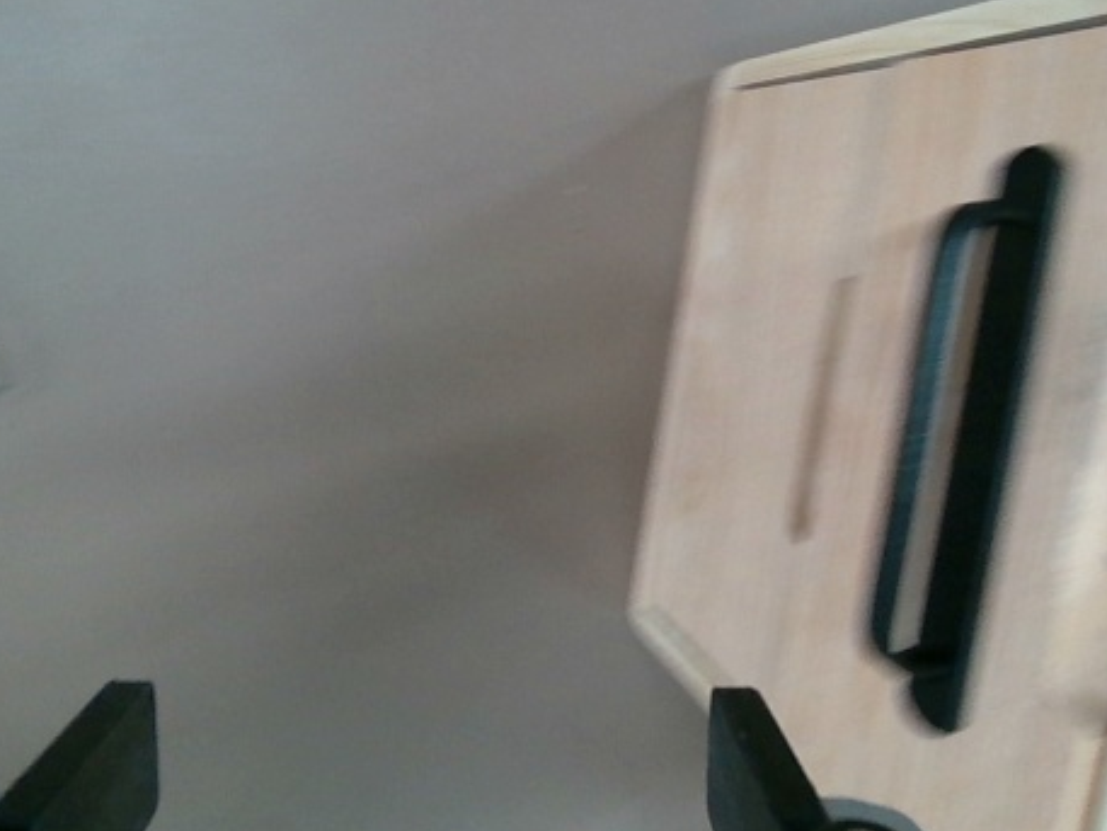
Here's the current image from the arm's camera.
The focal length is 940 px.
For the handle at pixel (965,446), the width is 1.4 in.
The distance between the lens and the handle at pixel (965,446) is 12.2 in.
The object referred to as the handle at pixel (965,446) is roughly 7.1 in long.
